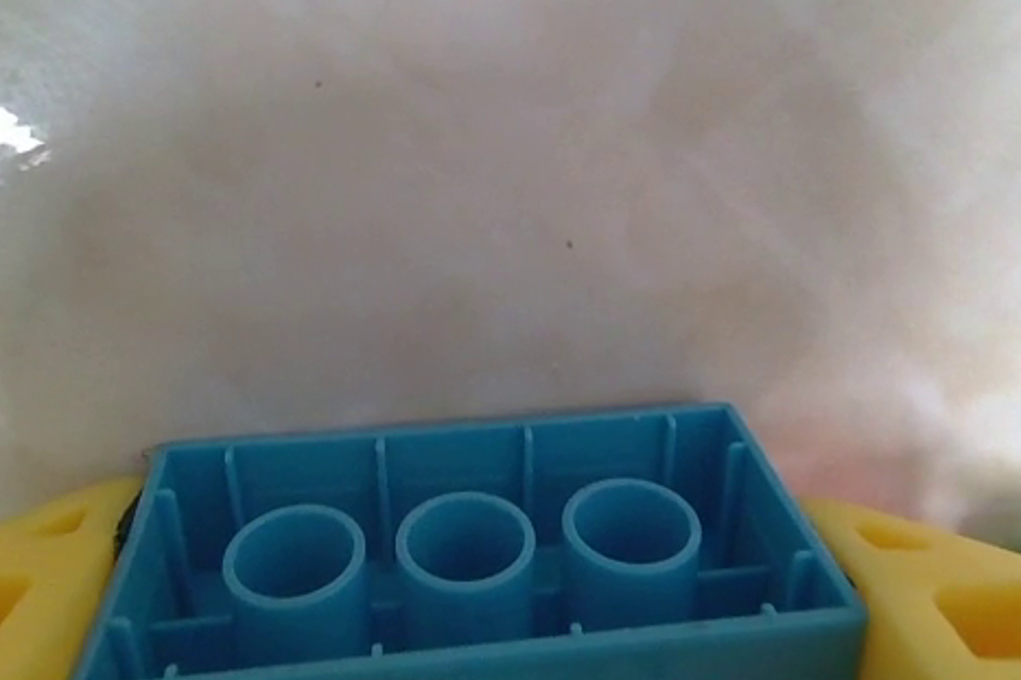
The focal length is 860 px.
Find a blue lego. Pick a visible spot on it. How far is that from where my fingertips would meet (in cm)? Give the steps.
Where the fingertips would meet: pixel (478, 539), depth ≈ 9.4 cm
Blue lego: pixel (604, 578), depth ≈ 7.8 cm
Ahead = object depth − fingertip depth = 7.8 − 9.4 = -1.6 cm
Right of the fingertips ≈ 1.1 cm
Down from the fingertips ≈ -0.2 cm
Total distance = √(ahead² + right² + down²) = √((-1.6)² + 1.1² + (-0.2)²) = 2.0 cm
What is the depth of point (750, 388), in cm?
9.9
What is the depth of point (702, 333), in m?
0.095
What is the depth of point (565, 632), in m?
0.084
